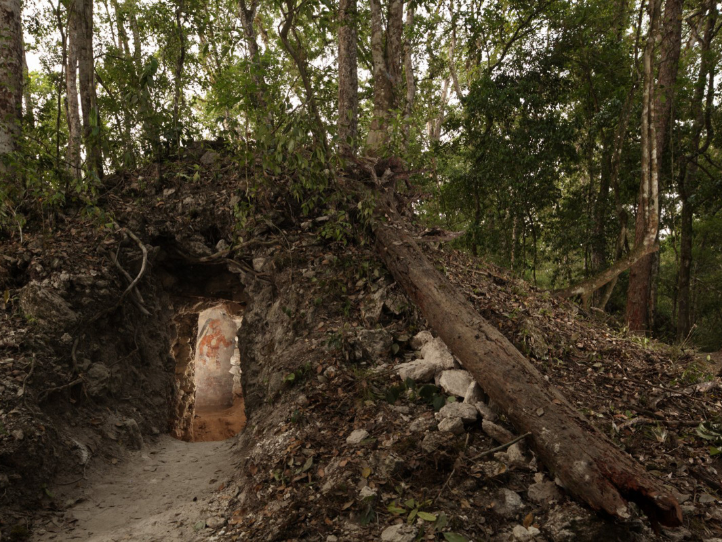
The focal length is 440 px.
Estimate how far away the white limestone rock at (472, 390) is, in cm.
342.0
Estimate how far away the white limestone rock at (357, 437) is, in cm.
341.6
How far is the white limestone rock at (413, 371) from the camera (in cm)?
382.0
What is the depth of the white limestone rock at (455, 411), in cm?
329.3
